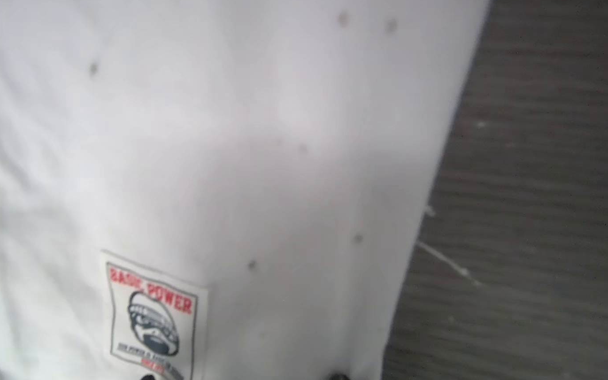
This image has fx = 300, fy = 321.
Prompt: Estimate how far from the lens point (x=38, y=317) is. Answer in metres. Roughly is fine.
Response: approx. 0.08 metres

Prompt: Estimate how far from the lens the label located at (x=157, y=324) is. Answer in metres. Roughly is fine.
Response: approx. 0.08 metres

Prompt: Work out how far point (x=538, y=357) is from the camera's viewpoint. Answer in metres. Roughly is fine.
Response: approx. 0.08 metres

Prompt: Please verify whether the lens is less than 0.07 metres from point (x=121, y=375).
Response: no

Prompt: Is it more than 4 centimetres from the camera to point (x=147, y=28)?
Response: yes

